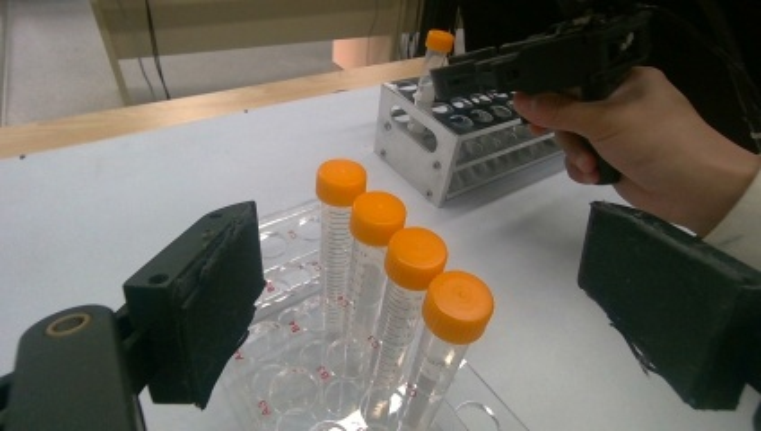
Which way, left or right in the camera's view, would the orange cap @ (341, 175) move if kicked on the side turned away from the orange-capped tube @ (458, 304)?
right

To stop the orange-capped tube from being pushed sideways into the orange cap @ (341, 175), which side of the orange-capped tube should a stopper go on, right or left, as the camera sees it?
left

